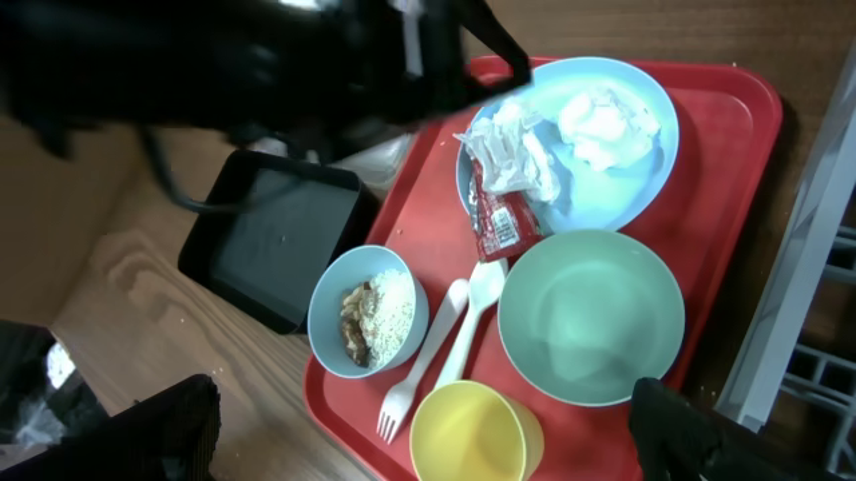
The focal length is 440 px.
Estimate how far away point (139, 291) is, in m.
0.678
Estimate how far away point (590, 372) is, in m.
0.315
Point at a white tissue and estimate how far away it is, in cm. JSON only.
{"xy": [607, 122], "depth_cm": 35.8}
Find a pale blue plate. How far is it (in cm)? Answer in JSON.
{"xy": [607, 195], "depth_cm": 35.4}
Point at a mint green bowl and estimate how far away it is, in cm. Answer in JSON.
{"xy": [593, 299], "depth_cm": 33.1}
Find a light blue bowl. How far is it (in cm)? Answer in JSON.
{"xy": [369, 259], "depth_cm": 41.7}
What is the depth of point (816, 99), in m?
0.307
